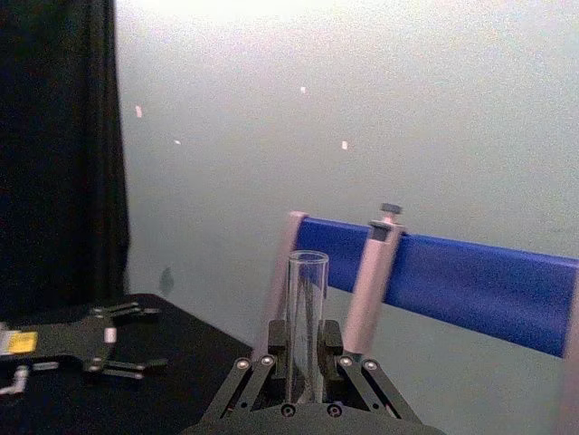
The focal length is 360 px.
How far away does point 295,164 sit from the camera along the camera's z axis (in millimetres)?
560

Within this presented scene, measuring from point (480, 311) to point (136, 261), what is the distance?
2.907ft

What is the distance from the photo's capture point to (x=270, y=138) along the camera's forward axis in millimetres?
591

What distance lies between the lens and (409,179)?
1.435 feet

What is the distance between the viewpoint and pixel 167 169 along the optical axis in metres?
0.818

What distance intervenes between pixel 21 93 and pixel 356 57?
77.0 centimetres

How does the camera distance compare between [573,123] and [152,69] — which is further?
[152,69]

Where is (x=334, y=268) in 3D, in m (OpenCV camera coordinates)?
(0.049, 0.053, 0.374)

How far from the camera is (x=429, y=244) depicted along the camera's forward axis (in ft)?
1.034

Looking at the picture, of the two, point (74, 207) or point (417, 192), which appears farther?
point (74, 207)

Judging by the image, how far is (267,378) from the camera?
13.1 cm

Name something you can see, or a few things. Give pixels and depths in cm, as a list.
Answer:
- black drape [55, 153]: 86.4 cm

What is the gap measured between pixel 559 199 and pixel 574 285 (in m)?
0.134

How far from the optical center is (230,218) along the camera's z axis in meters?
0.679

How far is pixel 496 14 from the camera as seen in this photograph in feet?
1.192

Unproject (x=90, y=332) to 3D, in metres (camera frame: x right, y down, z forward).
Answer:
(-0.209, 0.121, 0.375)

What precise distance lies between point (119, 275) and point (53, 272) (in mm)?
156

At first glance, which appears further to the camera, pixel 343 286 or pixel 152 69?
pixel 152 69
